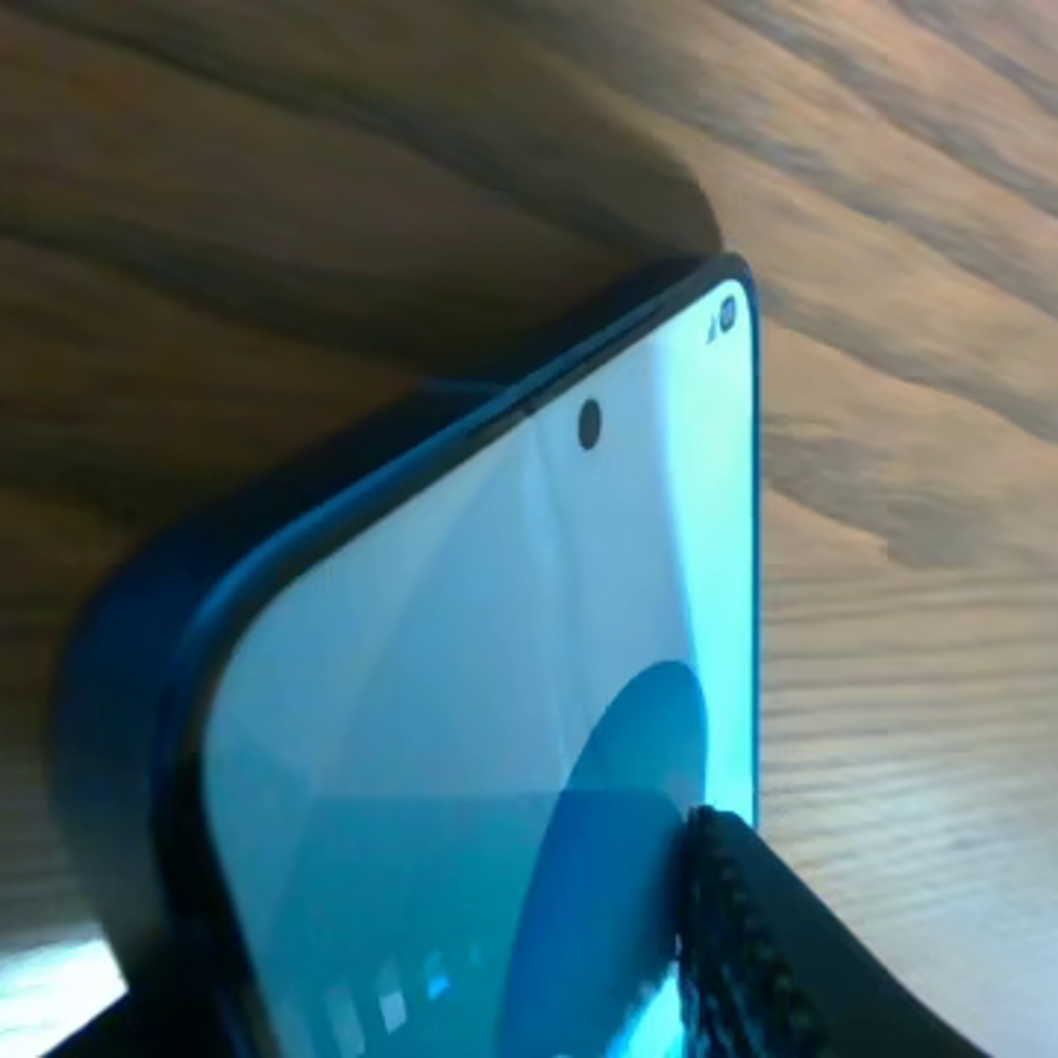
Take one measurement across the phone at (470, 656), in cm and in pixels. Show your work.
True span ≈ 6.6 cm
Edges: (66, 656), (756, 656)
Apparent span = 756 - 66 = 690 px
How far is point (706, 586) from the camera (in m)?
0.09
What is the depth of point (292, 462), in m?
0.08
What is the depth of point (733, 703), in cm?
9.9
